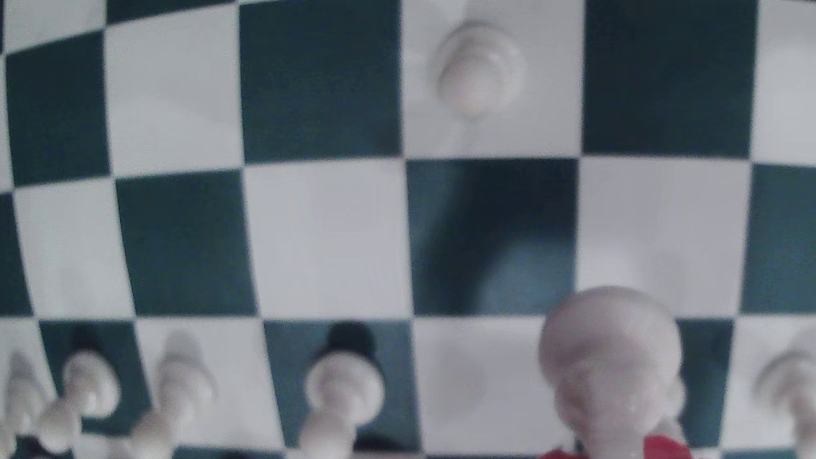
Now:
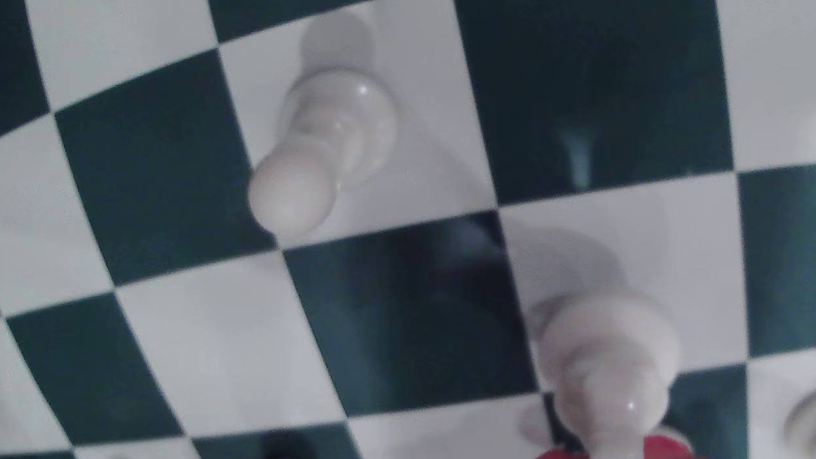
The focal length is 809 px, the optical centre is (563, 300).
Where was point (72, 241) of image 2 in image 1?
[216, 119]
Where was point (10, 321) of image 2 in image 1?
[120, 182]
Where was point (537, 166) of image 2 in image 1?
[615, 130]
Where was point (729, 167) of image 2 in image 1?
[746, 157]
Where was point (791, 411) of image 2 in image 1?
[763, 368]
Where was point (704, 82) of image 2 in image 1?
[740, 93]
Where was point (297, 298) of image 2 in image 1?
[405, 202]
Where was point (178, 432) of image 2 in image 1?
[252, 312]
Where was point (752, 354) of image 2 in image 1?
[741, 311]
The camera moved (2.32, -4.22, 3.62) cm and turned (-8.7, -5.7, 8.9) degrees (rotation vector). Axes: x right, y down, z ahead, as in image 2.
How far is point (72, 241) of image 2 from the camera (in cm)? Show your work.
Match in image 1: (216, 119)
Lens distortion: too large to triangulate
Depth ~ 12.2 cm
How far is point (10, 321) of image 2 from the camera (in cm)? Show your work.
Match in image 1: (120, 182)
Lens distortion: too large to triangulate
Depth ~ 13.0 cm
